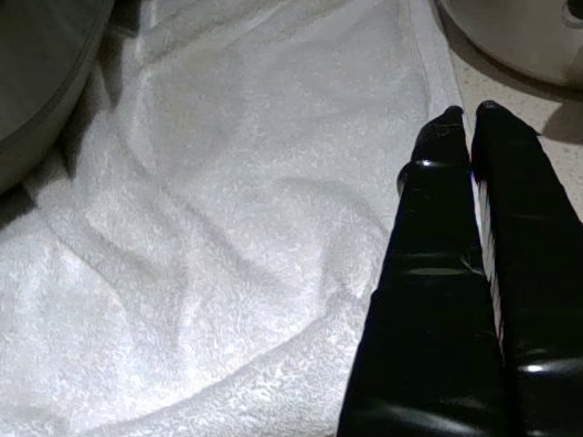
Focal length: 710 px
From pixel (x=6, y=173), how far is pixel (x=345, y=99) (centimeters)? Digits only.
19.1

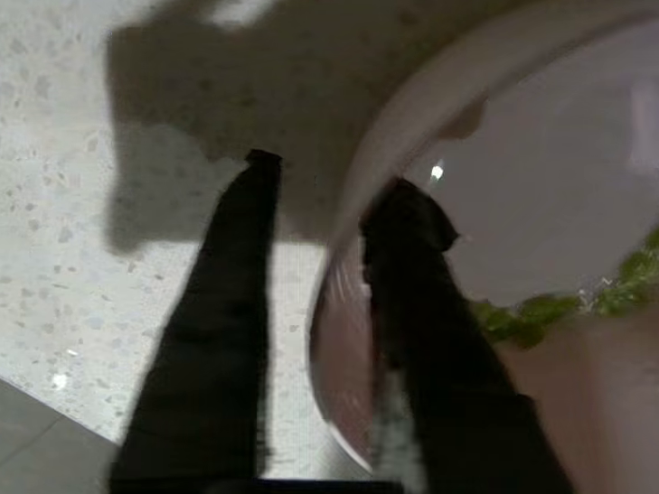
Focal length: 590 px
From the bowl located at (x=581, y=196), how far is pixel (x=567, y=285) (centimeters)? Digits only.
2.9

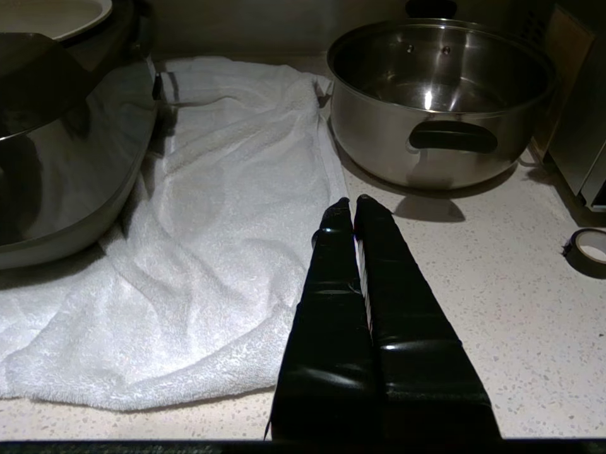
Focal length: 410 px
From the cooker located at (x=14, y=158), how far is pixel (x=521, y=187) (centimeters)? Digits only.
46.5

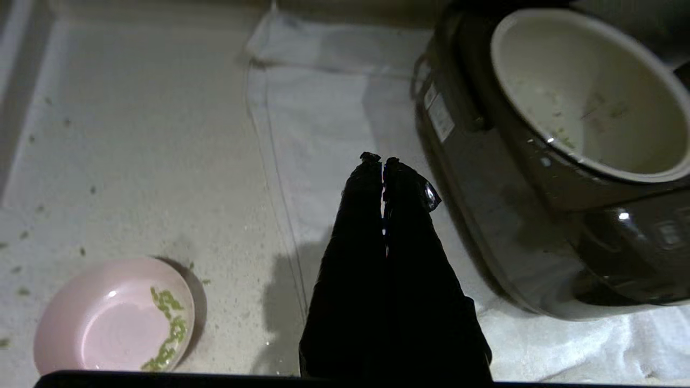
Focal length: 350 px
From the counter located at (x=135, y=161), how far is pixel (x=20, y=330) (centimeters)? Digits only.
18.5

